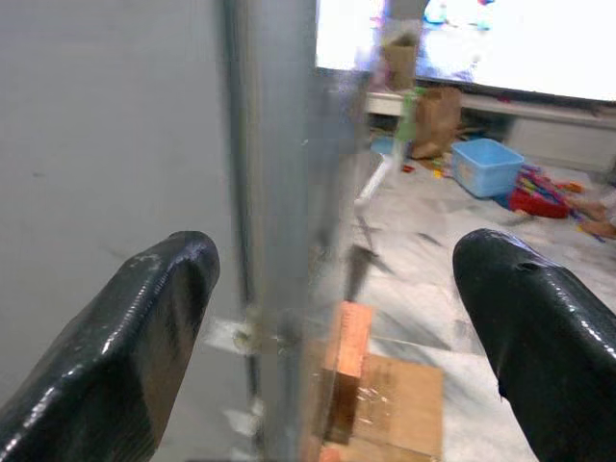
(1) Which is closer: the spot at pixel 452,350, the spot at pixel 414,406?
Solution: spot at pixel 414,406
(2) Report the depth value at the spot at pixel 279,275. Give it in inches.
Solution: 9.4
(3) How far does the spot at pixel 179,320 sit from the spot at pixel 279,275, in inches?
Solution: 6.4
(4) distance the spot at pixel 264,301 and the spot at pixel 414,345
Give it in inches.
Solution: 40.1
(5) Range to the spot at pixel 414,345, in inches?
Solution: 45.8
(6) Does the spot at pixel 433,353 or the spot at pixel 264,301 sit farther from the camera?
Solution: spot at pixel 433,353
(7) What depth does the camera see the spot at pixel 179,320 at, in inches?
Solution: 3.1
